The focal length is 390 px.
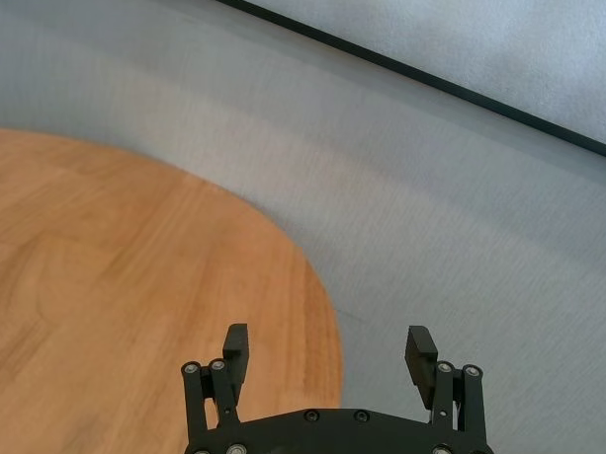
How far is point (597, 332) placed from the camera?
0.52 metres

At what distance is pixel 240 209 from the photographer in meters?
0.55

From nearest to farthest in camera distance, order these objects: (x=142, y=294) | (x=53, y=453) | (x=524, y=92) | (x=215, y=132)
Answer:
(x=53, y=453)
(x=142, y=294)
(x=524, y=92)
(x=215, y=132)

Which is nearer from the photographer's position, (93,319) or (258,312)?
(93,319)

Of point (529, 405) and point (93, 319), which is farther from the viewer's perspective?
point (529, 405)

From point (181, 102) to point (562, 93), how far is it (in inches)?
18.73

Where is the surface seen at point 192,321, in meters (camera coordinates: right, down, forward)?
(-0.098, 0.083, 0.342)

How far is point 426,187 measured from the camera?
0.51m

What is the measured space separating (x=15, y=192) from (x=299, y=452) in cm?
44.8

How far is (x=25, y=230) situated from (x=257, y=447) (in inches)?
14.70

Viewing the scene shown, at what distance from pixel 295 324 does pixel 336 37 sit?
1.077ft

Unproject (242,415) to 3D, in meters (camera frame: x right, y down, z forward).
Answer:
(-0.044, 0.137, 0.280)

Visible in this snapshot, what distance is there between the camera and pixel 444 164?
0.50 meters

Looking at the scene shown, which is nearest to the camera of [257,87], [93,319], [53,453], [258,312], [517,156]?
[53,453]

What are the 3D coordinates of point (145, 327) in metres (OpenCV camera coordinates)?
(-0.130, 0.083, 0.320)

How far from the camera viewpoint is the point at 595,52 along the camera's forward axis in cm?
39.8

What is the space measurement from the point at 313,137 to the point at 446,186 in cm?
18.5

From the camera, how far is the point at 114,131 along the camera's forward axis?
0.61 meters

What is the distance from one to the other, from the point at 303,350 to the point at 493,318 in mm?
339

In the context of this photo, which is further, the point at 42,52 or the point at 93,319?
the point at 42,52

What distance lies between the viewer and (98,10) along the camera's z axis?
1.767ft

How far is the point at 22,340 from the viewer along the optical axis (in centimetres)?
27.2

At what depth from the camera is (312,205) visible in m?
0.57
